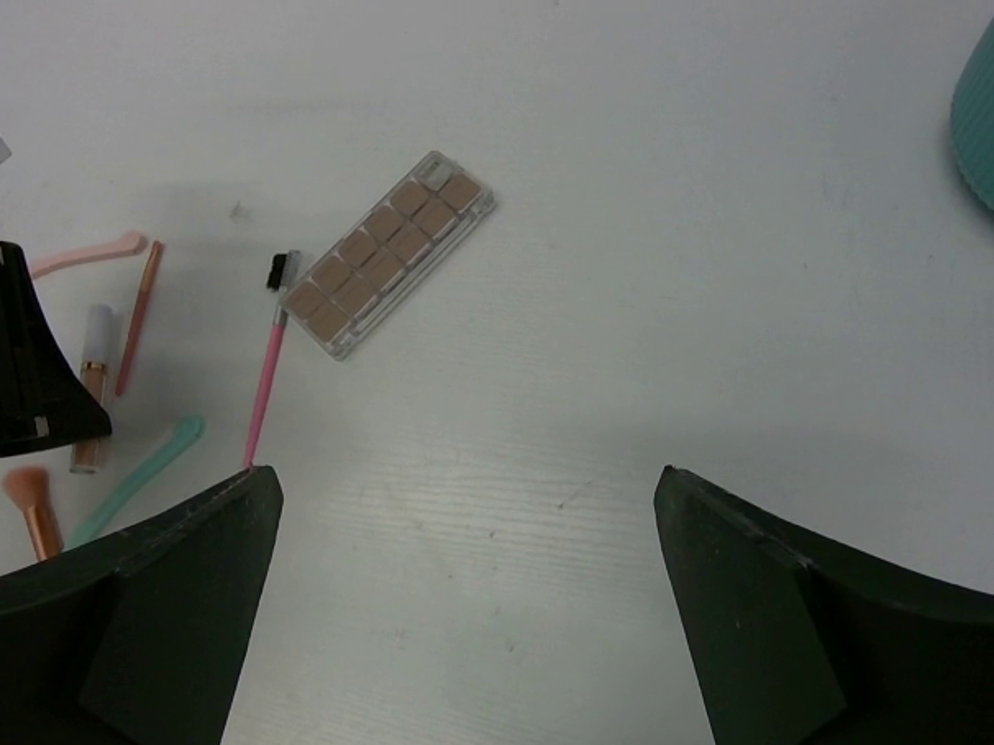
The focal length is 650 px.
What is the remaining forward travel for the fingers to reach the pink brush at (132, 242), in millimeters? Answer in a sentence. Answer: The gripper's remaining advance to be level with the pink brush at (132, 242) is 261 mm.
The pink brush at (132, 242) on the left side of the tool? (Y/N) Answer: Y
